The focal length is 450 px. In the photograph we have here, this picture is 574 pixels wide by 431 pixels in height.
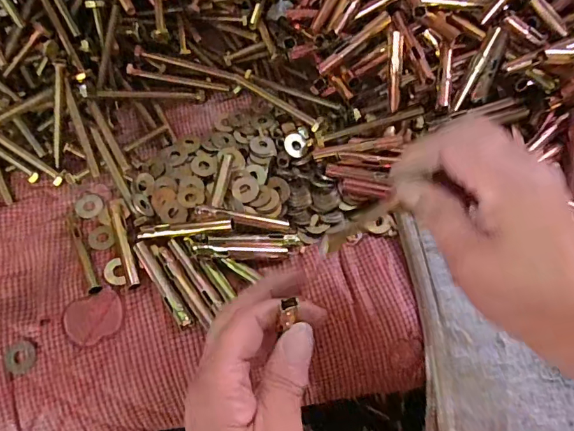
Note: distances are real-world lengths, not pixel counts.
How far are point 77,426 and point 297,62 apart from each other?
0.321 meters

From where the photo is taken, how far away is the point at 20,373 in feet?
0.923

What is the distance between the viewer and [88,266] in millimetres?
300

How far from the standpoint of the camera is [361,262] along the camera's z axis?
1.053 ft

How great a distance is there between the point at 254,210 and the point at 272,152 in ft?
0.177

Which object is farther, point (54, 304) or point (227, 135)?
point (227, 135)

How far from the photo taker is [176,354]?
0.948 ft

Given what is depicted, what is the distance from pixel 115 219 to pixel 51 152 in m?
0.079

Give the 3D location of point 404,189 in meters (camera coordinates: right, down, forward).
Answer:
(0.062, -0.014, 0.237)

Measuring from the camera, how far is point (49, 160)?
338mm

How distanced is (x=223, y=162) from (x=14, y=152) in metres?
0.151

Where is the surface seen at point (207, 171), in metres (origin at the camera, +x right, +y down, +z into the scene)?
(-0.061, -0.033, 0.344)

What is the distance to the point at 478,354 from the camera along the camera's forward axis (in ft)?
0.974

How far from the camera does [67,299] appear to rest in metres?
0.294

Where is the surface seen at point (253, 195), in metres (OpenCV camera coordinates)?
(-0.025, -0.015, 0.331)

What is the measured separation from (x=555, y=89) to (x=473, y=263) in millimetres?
195

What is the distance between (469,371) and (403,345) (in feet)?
0.148

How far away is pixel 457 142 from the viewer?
20.7 centimetres

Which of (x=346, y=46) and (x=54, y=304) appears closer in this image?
(x=54, y=304)

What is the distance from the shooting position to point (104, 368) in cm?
28.3

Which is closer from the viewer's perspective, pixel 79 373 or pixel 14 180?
pixel 79 373
